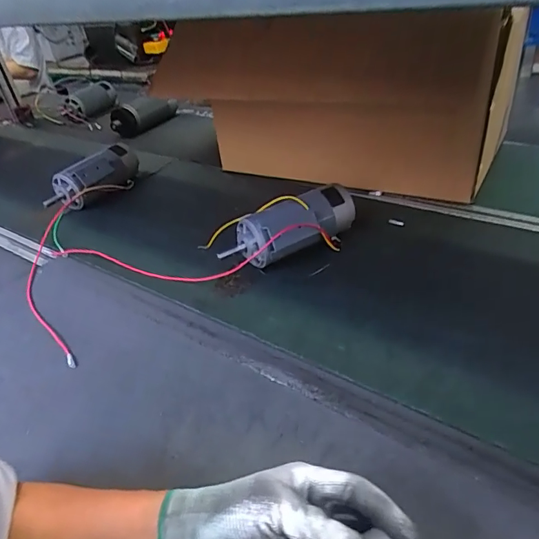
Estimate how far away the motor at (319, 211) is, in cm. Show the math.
Opposite edges: (217, 257), (352, 198)
Physical size ≈ 22.9 cm
Size in the image = √((352 − 217)² + (257 − 198)²) = 147 px
Focal length ≈ 450 px
Distance = focal length × physical size / size in the image = 450 × 22.9 / 147 = 70.1 cm
